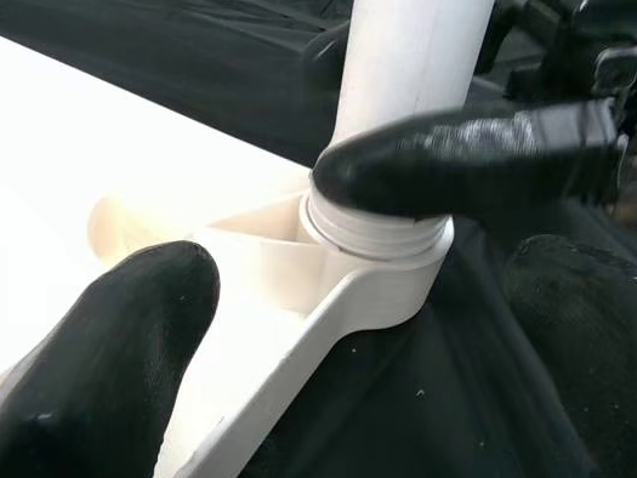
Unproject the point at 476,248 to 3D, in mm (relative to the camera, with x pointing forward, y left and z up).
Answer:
(227, -73, -4)

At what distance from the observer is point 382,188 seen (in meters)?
0.132

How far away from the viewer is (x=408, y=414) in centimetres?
16.8

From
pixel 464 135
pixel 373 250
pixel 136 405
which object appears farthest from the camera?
pixel 373 250

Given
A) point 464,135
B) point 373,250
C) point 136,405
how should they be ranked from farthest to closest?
point 373,250, point 464,135, point 136,405

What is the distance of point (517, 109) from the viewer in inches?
4.78

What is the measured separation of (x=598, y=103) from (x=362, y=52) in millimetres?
64

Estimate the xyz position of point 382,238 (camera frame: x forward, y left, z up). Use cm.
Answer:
(15.5, -2.0, 0.0)

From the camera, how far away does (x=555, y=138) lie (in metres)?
0.119

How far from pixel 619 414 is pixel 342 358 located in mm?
121

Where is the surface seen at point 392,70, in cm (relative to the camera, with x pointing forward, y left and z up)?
(13.5, -2.1, 4.6)

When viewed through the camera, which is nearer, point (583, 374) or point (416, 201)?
point (583, 374)

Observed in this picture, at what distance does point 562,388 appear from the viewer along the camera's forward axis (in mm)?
81

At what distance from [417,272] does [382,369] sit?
38 mm

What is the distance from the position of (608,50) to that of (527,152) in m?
0.038

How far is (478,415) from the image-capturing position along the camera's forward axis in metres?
0.168

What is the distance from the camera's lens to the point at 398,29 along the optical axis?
0.131 m

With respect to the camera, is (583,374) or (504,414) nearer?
(583,374)

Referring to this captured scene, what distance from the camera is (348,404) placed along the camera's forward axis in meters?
0.170

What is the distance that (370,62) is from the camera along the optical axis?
0.452 ft

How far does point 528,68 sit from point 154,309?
0.455ft

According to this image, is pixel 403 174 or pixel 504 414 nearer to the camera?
pixel 403 174
